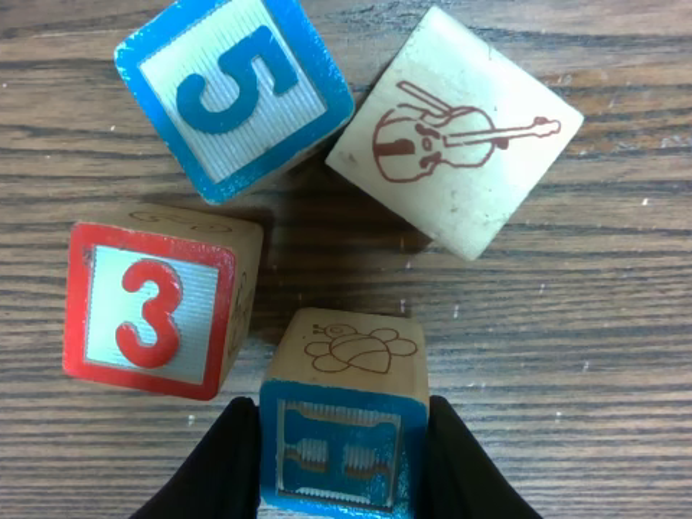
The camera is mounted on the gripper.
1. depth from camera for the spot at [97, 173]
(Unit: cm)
approximately 10.6 centimetres
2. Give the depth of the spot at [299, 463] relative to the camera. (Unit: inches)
approximately 3.3 inches
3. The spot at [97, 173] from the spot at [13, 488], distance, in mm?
approximately 91 millimetres
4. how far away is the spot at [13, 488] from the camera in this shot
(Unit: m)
approximately 0.124 metres
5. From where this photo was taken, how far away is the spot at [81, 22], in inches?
approximately 3.9 inches
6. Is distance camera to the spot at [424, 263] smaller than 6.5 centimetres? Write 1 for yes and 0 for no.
0
